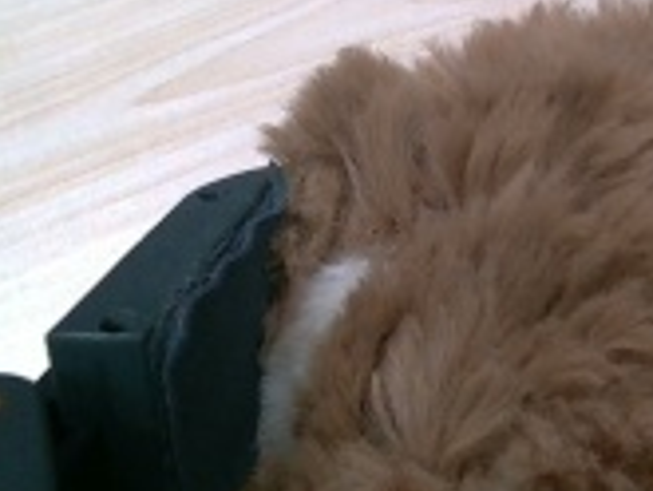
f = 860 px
What's the depth to the point at (484, 417)?
2.9 inches
Tell me the distance from the viewpoint to the point at (267, 259).
3.4 inches
How far away does the point at (61, 378) sit from the point where this was shot?
2.7 inches
Could you estimate how far the point at (199, 445) is from the camera?
2.9 inches
camera distance: the point at (370, 461) less than the point at (65, 45)?
yes
How far into the scene is the point at (235, 168), counting from the camera?
8.1 inches
How far is the point at (61, 378) away from the point at (267, 259)?
0.9 inches
